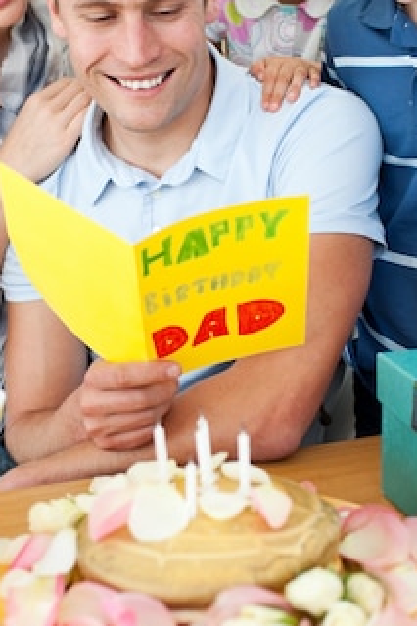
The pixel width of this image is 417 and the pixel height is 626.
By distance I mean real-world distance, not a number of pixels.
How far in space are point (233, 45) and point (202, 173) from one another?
771 mm

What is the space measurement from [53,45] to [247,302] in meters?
0.79

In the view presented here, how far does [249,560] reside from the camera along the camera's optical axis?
847 millimetres

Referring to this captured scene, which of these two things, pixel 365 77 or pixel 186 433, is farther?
pixel 365 77

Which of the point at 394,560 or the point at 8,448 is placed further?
the point at 8,448

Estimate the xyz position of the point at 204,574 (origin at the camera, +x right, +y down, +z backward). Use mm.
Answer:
(-3, 182, -841)

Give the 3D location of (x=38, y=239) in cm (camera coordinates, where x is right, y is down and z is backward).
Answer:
(-15, -7, -106)

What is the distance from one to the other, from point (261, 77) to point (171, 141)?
0.14 meters

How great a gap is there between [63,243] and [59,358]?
0.46 metres

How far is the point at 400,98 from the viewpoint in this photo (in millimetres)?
1480

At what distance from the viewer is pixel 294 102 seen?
4.72 ft

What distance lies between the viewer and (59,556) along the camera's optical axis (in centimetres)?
91

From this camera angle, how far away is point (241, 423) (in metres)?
1.22

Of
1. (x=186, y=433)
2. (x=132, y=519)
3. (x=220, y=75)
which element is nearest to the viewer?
(x=132, y=519)

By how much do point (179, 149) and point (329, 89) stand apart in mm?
199

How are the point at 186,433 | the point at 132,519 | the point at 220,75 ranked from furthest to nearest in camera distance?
1. the point at 220,75
2. the point at 186,433
3. the point at 132,519

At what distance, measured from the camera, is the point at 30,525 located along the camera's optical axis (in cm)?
100

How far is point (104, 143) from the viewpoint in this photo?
150cm

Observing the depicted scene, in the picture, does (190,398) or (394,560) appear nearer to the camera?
(394,560)

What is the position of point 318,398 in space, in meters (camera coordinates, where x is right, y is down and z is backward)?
(0.12, 0.09, -1.28)

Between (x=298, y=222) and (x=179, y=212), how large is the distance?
45cm

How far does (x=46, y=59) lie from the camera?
1.71m

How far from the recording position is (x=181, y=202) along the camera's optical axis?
4.75 ft
